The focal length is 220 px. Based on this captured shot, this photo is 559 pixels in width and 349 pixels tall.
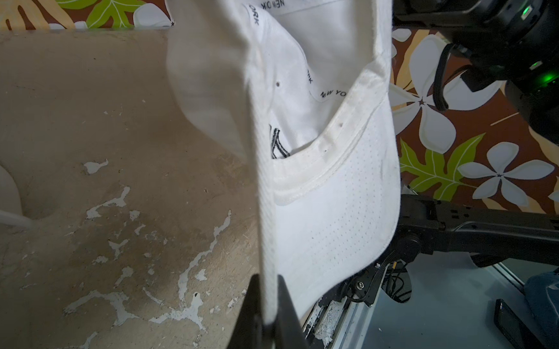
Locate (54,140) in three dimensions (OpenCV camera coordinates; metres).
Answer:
(-0.345, -0.049, 0.312)

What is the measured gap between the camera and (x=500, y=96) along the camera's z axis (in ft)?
1.55

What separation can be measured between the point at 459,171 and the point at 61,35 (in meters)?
0.96

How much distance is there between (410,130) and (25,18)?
35.79 inches

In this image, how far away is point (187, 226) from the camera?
334 mm

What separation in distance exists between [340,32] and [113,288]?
35.4 cm

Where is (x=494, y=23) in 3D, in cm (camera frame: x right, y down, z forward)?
(13.7, -9.1, 14.2)

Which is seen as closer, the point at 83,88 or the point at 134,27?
the point at 83,88

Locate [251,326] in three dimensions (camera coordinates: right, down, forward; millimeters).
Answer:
(-9, 44, 68)

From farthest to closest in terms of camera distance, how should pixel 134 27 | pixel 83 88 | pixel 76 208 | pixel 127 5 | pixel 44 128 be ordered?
pixel 134 27 > pixel 127 5 > pixel 83 88 > pixel 44 128 > pixel 76 208

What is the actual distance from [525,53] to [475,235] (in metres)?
0.23

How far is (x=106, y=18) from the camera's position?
1.644 ft

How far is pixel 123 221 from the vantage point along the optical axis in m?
0.30

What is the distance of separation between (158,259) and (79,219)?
0.11m

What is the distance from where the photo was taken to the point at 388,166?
183mm

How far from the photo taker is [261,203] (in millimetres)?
77

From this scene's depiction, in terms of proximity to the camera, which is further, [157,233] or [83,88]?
[83,88]

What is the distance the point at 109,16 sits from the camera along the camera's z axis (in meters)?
0.50

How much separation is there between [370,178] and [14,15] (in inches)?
27.36

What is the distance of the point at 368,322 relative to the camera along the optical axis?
1.256ft

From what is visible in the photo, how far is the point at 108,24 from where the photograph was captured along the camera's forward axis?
512mm

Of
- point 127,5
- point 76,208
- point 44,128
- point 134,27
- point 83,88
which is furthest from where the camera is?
point 134,27

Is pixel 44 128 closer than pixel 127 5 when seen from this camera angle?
Yes
